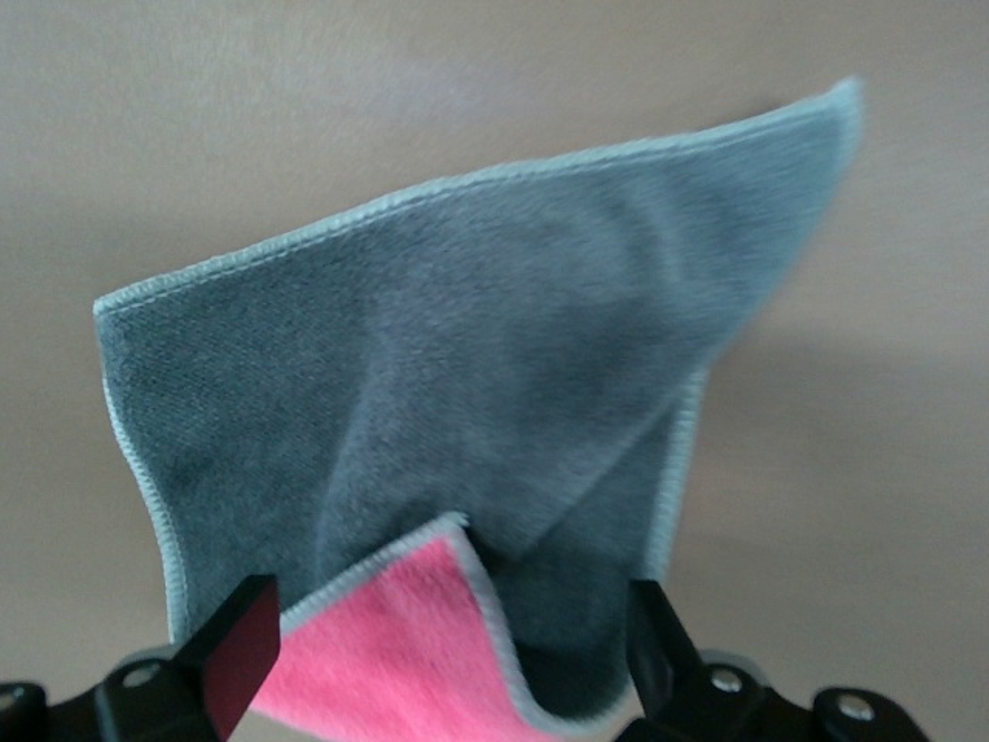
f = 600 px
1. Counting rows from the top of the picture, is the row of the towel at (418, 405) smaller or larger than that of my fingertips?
smaller
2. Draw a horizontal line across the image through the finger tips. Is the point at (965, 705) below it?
yes
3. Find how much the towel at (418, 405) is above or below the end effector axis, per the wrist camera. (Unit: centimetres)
4.7 centimeters up
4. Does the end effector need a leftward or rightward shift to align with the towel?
left
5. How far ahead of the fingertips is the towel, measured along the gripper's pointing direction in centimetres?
2.6 centimeters
